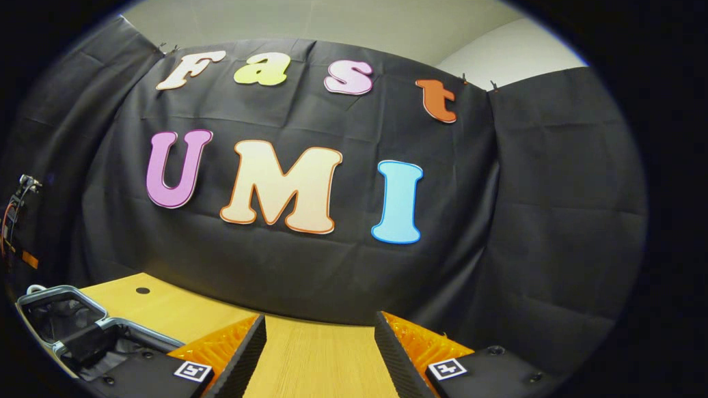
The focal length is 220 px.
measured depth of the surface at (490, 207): 83.5 cm
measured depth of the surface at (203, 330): 38.0 cm
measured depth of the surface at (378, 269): 68.7 cm
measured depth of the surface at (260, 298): 60.6 cm
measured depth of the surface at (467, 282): 78.4 cm
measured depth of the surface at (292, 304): 62.3 cm
